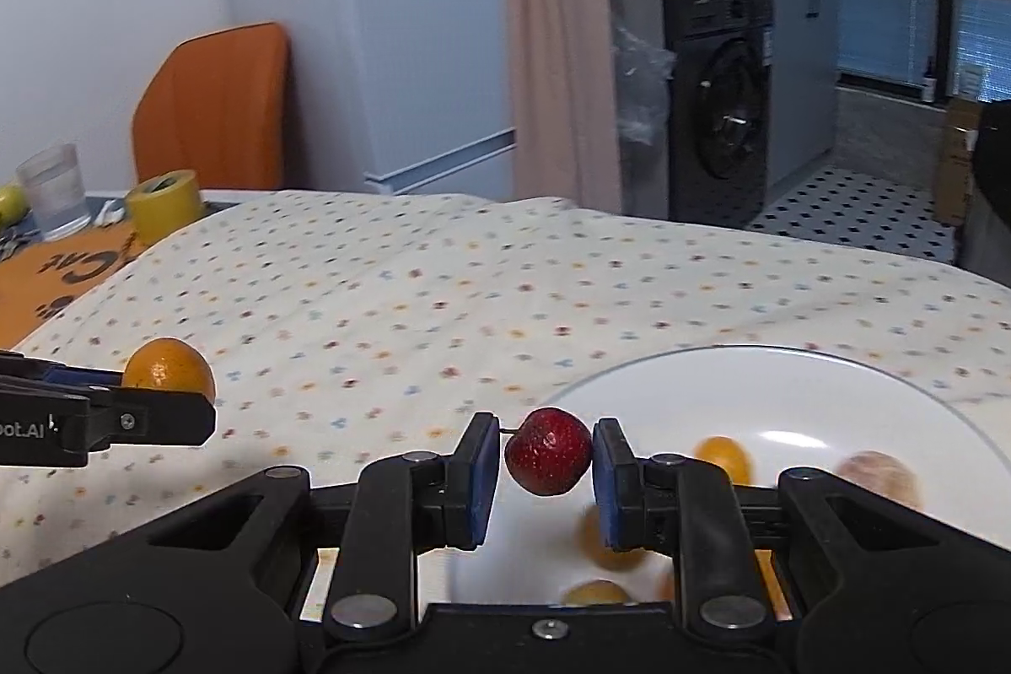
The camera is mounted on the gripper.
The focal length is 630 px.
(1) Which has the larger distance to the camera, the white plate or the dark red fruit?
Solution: white plate
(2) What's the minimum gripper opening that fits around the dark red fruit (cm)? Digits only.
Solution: 1.7
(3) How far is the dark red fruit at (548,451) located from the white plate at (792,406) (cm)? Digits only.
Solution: 16.0
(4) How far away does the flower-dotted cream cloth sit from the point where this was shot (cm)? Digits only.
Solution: 37.3
